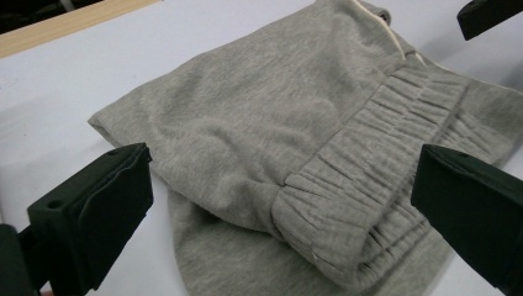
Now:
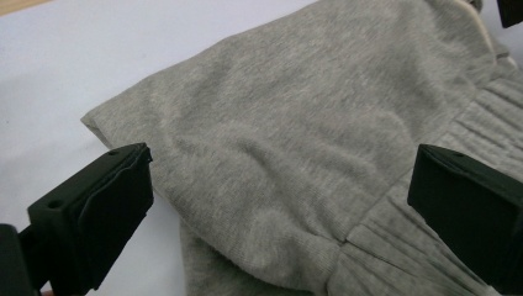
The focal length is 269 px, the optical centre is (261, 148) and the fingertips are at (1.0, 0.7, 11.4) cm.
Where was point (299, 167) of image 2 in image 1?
[256, 144]
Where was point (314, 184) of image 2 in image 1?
[267, 154]
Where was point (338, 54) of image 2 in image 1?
[288, 62]
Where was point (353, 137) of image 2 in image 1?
[295, 118]
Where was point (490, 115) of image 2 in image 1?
[393, 93]
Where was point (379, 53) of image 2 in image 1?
[315, 57]
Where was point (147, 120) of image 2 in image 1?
[138, 116]
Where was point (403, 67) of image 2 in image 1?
[331, 64]
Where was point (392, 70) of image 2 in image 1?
[324, 68]
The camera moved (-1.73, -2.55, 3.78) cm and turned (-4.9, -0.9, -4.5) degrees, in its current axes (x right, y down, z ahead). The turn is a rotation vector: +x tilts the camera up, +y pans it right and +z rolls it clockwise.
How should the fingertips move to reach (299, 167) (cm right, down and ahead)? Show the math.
In image 1: (256, 144)
Lens distortion: small
Corrected for the turn = (256, 144) rotated by (4.9, 0.9, 4.5) degrees = (261, 121)
Shift in y = 121 − 167 = -46 px
Pixels from centre = 121 − 148 = -27 px
Depth = (focal length × move down − pixels from centre × move ahead) ÷ shift = (269 × (-2.55) − (-27) × 3.78) ÷ (-46) = (-685.95 − (-102.06)) ÷ (-46) = -583.89 ÷ (-46) = 12.7 cm
Right of the camera = (x − centre x) × depth ÷ focal length = (299 − 261) × 12.7 ÷ 269 = 1.8 cm
Down from the camera = (y − centre y) × depth ÷ focal length = (167 − 148) × 12.7 ÷ 269 = 0.9 cm
Offset = (right, down, depth) − fingertips = (1.8, 0.9, 12.7) − (1.0, 0.7, 11.4) = (0.8, 0.2, 1.3) cm
Between the fingers? maybe
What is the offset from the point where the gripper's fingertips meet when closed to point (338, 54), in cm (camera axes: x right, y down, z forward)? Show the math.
In image 1: (288, 62)
Lens distortion: small
Corrected for the turn = (288, 62) rotated by (4.9, 0.9, 4.5) degrees = (301, 38)
Shift in x = 301 − 338 = -37 px
Pixels from centre = 301 − 261 = 40 px
Depth = (focal length × move right − pixels from centre × move ahead) ÷ shift = (269 × (-1.73) − 40 × 3.78) ÷ (-37) = (-465.37 − 151.2) ÷ (-37) = -616.57 ÷ (-37) = 16.7 cm
Right of the camera = (x − centre x) × depth ÷ focal length = (338 − 261) × 16.7 ÷ 269 = 4.8 cm
Down from the camera = (y − centre y) × depth ÷ focal length = (54 − 148) × 16.7 ÷ 269 = -5.8 cm
Offset = (right, down, depth) − fingertips = (4.8, -5.8, 16.7) − (1.0, 0.7, 11.4) = (3.8, -6.5, 5.3) cm
Between the fingers? no
